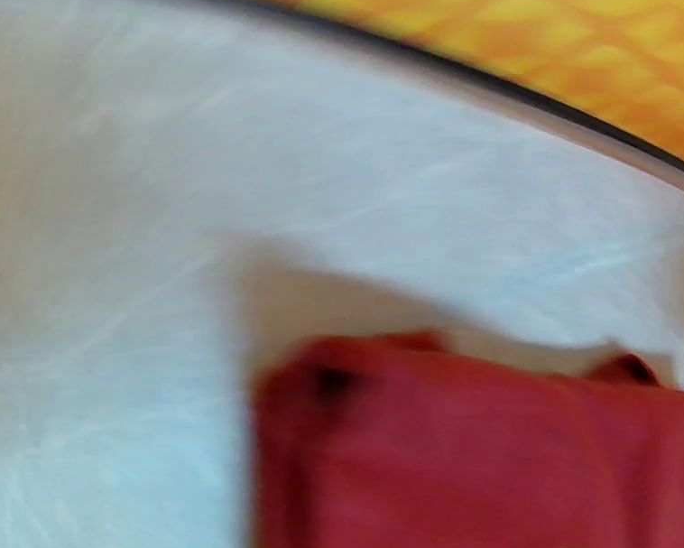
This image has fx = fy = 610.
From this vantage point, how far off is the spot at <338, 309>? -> Looks like 21.2 centimetres.
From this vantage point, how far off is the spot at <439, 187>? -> Looks like 26.0 centimetres.
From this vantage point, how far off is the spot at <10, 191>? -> Looks like 15.3 centimetres.
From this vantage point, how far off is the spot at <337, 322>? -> Looks like 21.0 centimetres.
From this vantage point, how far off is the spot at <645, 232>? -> Looks like 37.7 centimetres.
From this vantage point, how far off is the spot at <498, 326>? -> Looks like 26.0 centimetres.
